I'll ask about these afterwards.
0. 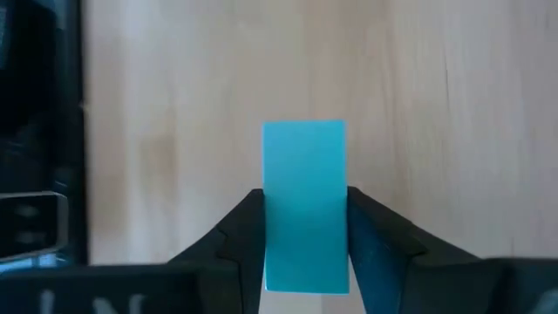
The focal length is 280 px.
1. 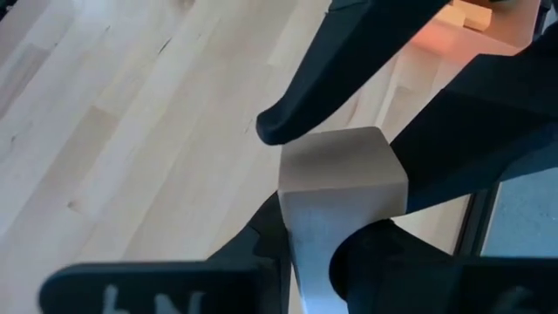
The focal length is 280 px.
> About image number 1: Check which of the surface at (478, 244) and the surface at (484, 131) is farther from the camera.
the surface at (478, 244)
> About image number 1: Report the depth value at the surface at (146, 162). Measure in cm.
36.9 centimeters
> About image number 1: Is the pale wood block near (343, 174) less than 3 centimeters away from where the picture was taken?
no
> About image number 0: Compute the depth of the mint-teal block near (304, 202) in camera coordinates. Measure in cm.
10.0 centimeters
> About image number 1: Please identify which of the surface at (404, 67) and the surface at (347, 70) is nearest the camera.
the surface at (347, 70)
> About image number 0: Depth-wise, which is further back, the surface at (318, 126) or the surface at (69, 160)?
the surface at (69, 160)
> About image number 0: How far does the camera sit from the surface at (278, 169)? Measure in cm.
10.2 centimeters
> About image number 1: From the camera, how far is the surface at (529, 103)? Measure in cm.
6.7 centimeters
